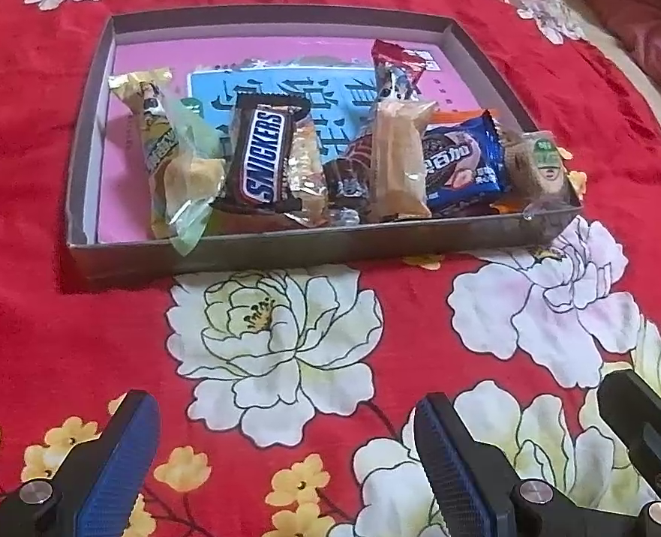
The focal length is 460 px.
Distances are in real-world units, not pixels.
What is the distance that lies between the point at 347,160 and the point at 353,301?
0.251 ft

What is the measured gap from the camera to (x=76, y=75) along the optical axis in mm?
280

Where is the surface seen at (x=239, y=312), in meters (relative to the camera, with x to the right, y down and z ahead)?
(-0.044, 0.021, 0.220)

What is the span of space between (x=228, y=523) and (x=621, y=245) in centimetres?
31.4

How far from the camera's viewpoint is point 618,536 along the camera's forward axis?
0.066 m

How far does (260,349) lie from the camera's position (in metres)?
0.214

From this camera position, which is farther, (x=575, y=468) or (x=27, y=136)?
(x=27, y=136)

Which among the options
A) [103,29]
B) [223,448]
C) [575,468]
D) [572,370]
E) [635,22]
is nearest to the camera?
[223,448]

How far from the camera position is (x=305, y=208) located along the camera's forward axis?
232 millimetres

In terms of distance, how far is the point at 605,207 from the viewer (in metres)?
0.319

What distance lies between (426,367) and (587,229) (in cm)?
17.6

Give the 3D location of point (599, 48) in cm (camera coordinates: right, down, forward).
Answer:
(39.3, -31.5, 53.1)

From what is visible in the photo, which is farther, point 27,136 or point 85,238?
point 27,136

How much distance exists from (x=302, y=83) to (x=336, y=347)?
7.85 inches

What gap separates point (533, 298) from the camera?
259 mm

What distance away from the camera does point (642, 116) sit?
0.418 meters

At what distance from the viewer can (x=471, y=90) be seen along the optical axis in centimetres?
35.6

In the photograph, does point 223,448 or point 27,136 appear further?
point 27,136

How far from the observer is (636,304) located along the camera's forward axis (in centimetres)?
26.8

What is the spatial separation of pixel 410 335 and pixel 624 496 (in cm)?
16.7

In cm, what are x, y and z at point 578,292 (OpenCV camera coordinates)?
(16.0, 1.4, 26.8)

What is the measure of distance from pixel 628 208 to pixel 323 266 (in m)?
0.270

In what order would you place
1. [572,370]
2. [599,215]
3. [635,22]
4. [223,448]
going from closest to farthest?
1. [223,448]
2. [572,370]
3. [599,215]
4. [635,22]
